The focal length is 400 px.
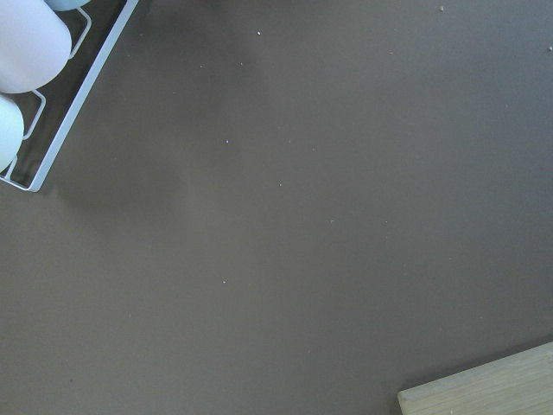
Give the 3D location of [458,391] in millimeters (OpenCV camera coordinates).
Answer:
(162, 162, 358)

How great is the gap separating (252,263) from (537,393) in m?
0.281

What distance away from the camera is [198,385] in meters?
0.374

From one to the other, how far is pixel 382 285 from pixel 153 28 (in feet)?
1.099

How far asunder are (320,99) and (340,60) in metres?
0.045

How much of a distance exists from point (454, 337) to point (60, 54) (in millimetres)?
415

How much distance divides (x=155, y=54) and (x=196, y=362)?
0.981 feet

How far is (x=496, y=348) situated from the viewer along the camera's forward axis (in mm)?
376

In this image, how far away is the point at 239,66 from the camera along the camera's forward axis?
15.52 inches

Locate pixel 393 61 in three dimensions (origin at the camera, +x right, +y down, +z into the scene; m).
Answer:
(0.115, -0.145, 0.395)

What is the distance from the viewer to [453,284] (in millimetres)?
380

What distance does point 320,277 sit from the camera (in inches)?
14.99

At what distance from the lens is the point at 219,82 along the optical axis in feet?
1.290

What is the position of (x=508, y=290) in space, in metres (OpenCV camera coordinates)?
(0.219, 0.076, 0.380)

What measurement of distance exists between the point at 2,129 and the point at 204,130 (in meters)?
0.164

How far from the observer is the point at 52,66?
0.996ft

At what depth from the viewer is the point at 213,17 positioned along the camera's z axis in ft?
1.304

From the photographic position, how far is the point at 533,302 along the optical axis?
14.92 inches
